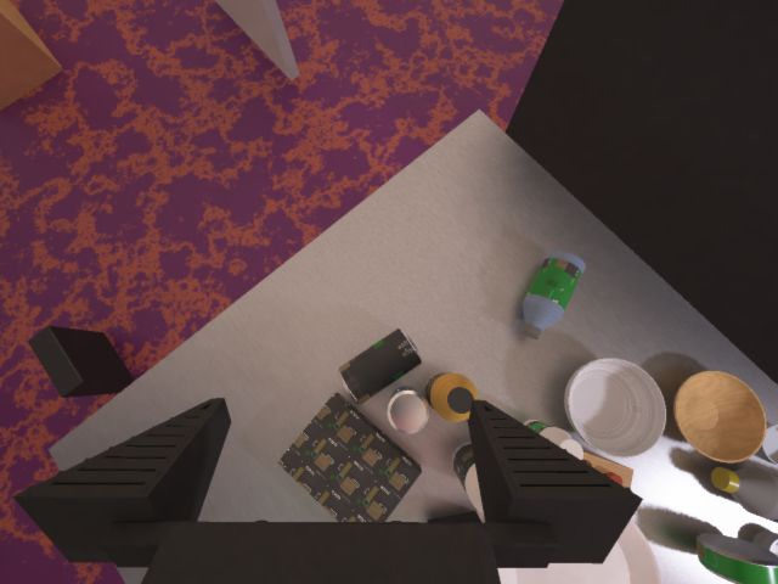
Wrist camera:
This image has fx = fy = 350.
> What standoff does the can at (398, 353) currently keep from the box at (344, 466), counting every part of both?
0.012 m.
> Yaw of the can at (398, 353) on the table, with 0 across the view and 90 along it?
33 degrees.
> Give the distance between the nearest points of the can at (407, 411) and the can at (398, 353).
0.012 m.
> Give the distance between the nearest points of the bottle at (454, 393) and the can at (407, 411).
0.007 m.
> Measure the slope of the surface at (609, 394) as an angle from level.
0 degrees.
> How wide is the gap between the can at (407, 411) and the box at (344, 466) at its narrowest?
0.032 m.
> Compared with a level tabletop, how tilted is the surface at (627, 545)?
29 degrees.
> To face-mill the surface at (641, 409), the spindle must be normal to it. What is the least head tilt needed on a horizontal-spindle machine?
38 degrees.
